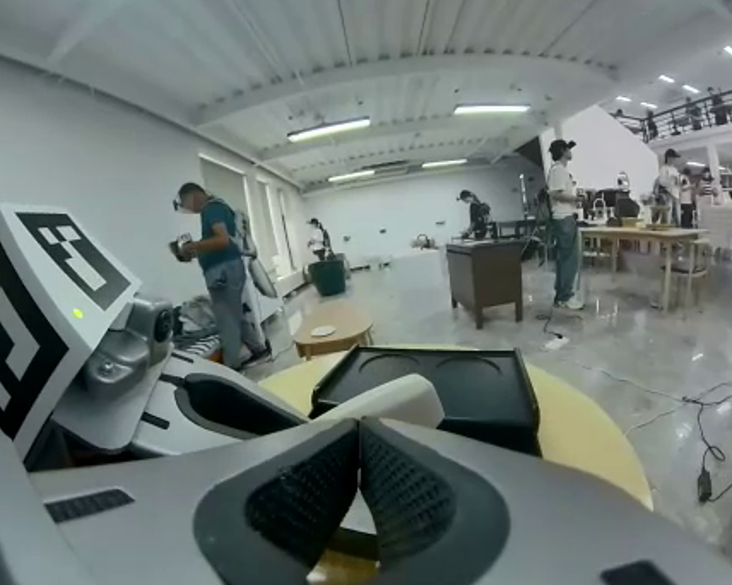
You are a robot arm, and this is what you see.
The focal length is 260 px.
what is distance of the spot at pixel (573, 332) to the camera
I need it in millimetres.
1852 millimetres
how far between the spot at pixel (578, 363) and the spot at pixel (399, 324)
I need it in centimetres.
178.4 centimetres
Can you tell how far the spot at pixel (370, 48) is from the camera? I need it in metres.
2.098 metres
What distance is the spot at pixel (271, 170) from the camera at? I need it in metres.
4.759 metres
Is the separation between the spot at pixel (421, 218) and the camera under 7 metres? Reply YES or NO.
YES
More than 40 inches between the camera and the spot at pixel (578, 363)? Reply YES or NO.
YES
